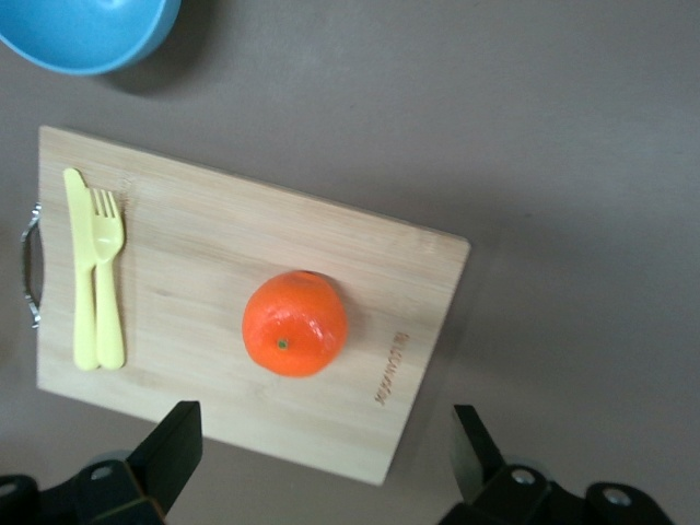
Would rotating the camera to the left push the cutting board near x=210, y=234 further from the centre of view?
no
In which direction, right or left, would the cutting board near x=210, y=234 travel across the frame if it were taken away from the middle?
left
